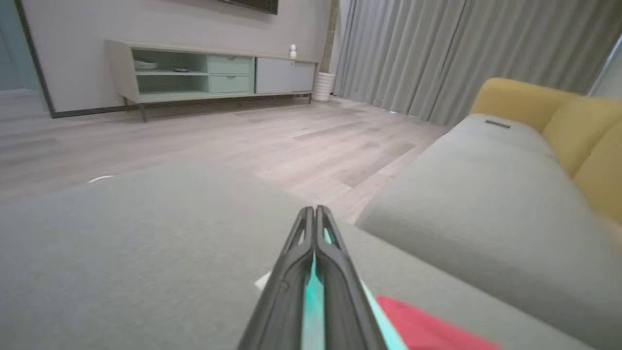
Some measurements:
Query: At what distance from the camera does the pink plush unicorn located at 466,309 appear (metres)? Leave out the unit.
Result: Not in this picture
Query: The low cabinet located at 204,73: more than 0.8m from the lens or not? (yes/no)
Result: Yes
Query: Can you tell if the point at 248,103 is closer to the camera than the point at 135,156? (yes/no)
Result: No
